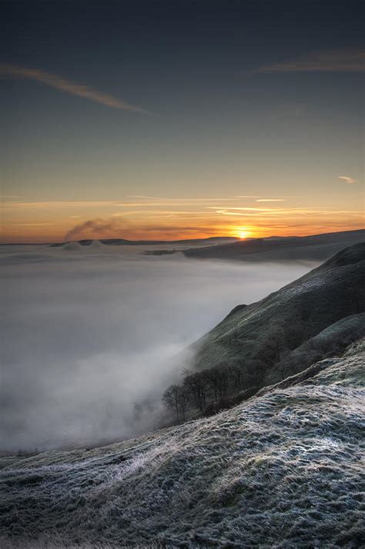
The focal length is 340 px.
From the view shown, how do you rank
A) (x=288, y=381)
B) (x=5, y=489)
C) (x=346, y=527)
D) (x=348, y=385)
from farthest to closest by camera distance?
(x=288, y=381), (x=348, y=385), (x=5, y=489), (x=346, y=527)

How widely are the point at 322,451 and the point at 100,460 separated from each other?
17011 millimetres

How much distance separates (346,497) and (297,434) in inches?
231

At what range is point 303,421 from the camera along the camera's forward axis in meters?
18.6

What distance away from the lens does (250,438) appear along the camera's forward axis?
56.4ft

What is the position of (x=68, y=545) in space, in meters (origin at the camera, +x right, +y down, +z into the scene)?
(-4.41, 10.48, 13.05)

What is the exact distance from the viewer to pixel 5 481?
76.1ft

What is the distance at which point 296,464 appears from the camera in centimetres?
1391

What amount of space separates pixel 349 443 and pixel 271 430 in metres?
3.71

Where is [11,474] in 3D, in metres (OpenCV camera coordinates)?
(-13.10, 15.41, 25.95)

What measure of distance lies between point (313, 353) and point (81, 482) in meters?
69.8

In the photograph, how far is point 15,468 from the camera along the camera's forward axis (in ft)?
137

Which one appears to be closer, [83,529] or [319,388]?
[83,529]

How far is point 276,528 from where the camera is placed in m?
10.9

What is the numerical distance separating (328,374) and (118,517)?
25178 millimetres

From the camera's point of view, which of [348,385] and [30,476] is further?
[348,385]

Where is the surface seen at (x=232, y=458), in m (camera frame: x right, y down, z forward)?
(2.33, 8.51, 15.60)

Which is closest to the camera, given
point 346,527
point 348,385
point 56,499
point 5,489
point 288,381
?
point 346,527

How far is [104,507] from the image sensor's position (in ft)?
51.3

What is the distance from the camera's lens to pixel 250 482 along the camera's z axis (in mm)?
13141

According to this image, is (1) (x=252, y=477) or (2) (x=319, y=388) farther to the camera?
(2) (x=319, y=388)

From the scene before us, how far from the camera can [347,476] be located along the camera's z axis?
12898 millimetres

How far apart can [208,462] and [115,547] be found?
18.0 feet
